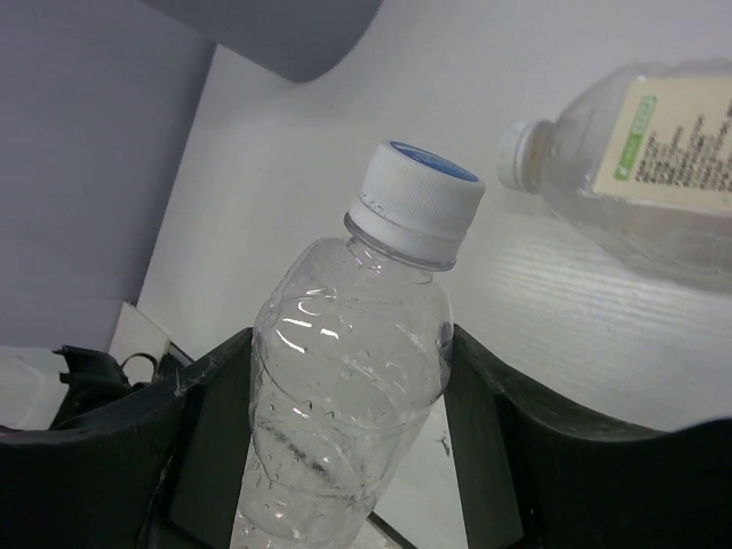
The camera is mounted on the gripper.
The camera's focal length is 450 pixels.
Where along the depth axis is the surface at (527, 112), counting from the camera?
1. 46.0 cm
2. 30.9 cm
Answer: 2
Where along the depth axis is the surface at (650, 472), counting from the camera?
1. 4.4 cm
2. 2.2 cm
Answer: 1
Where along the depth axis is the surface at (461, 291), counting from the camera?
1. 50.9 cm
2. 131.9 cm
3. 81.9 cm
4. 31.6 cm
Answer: 4
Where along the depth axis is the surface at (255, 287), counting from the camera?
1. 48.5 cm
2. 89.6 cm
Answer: 1
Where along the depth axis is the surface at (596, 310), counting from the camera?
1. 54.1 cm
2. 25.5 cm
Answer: 2
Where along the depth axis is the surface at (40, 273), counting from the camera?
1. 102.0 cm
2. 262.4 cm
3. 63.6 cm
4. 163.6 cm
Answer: 3
